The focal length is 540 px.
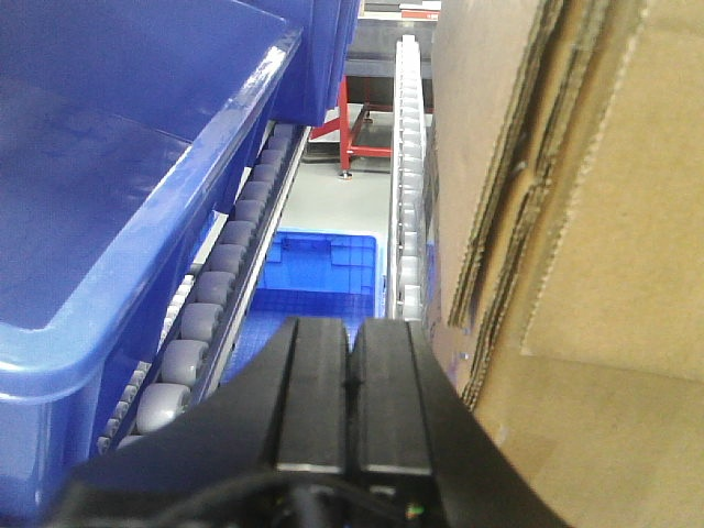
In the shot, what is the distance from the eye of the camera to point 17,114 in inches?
20.11

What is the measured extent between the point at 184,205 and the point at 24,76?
0.40 metres

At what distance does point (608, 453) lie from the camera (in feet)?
0.70

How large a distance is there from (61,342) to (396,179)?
448 millimetres

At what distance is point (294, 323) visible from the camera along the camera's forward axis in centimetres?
11.1

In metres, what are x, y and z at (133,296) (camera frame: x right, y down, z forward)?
(-0.071, 0.020, 0.190)

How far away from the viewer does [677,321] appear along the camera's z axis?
0.17 metres

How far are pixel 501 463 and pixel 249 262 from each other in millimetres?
389

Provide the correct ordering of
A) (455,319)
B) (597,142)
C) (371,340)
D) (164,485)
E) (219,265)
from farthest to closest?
(219,265) > (455,319) > (597,142) > (371,340) > (164,485)

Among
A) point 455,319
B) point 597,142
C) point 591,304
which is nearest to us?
point 597,142

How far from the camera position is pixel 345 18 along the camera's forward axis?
0.56 meters

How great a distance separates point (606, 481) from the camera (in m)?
0.22

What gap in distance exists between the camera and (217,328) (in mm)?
383

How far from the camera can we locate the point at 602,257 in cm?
15.4

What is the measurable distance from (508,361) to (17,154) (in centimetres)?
45.4

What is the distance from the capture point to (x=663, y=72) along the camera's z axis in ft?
0.41

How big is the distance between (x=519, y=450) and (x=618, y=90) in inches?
5.81

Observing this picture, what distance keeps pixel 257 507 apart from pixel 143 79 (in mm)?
549

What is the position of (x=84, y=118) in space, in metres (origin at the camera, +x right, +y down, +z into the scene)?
(-0.252, -0.121, 0.542)

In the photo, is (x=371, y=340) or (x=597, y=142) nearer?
(x=371, y=340)

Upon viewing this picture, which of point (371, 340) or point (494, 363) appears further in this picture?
point (494, 363)

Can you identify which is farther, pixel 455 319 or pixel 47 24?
pixel 47 24

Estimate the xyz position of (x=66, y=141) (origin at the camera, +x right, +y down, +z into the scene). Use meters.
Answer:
(-0.251, -0.091, 0.506)
